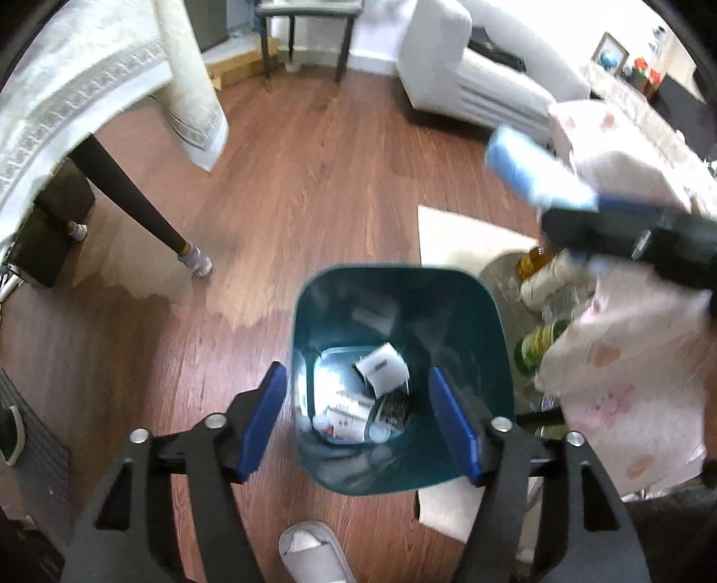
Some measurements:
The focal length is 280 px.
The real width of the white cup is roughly 0.081 meters.
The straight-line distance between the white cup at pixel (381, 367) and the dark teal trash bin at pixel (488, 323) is 0.230 meters.
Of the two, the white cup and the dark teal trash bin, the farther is the white cup.
